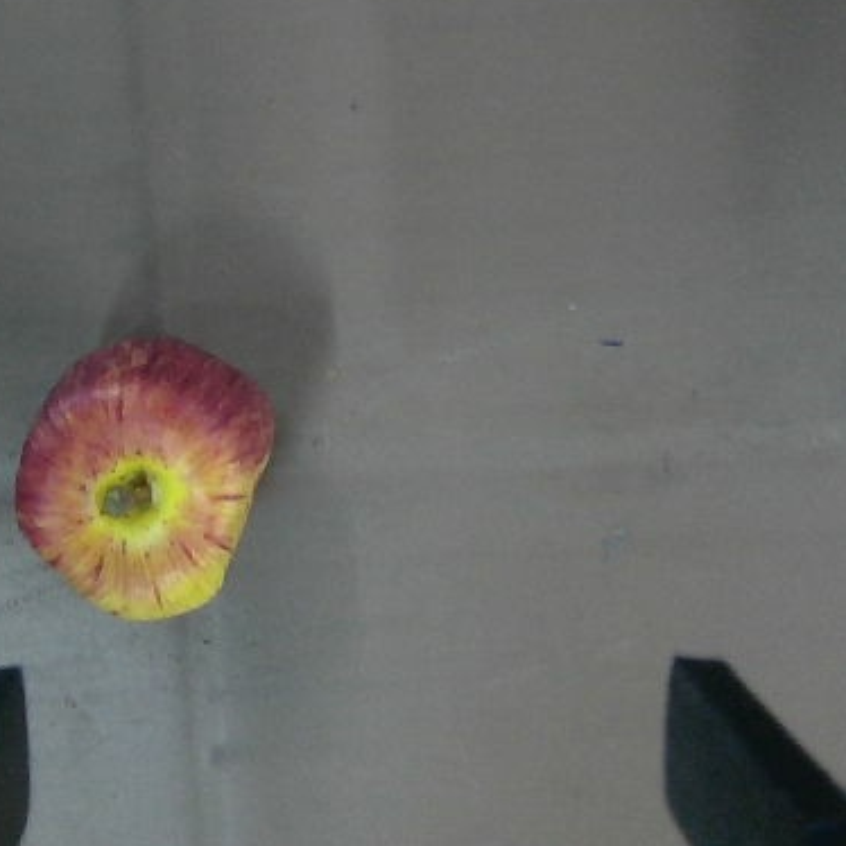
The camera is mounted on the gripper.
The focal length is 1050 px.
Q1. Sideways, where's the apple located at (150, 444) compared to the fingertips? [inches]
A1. 1.6 inches left

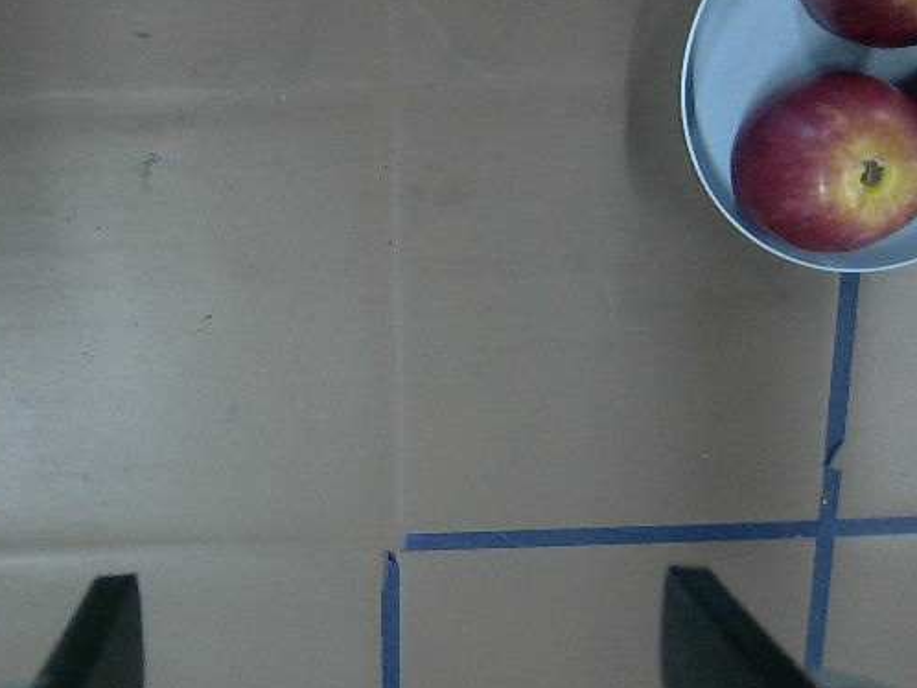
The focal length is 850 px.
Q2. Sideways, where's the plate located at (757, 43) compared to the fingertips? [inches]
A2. 7.4 inches right

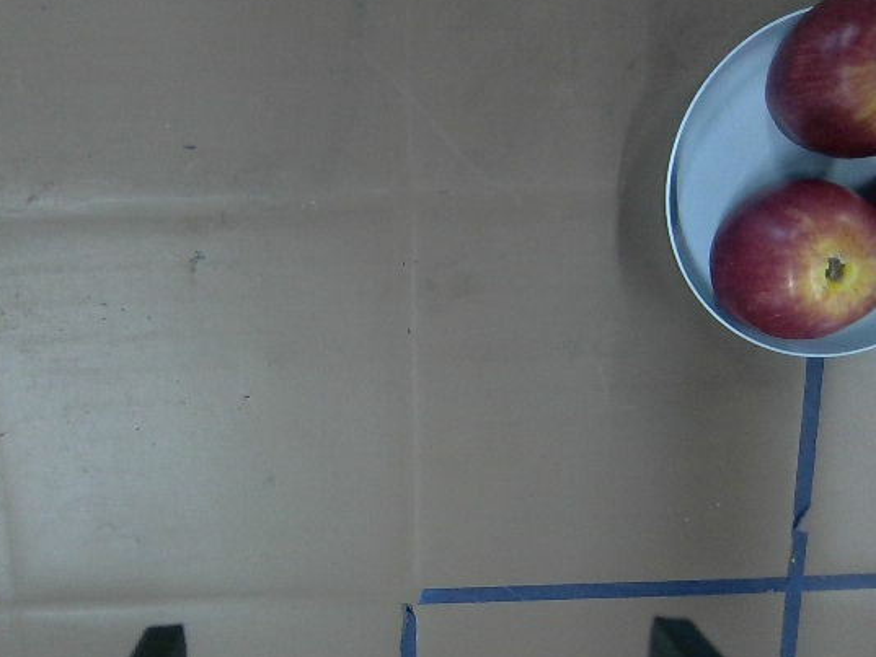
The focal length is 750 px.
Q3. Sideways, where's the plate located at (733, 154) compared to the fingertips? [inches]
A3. 7.4 inches right

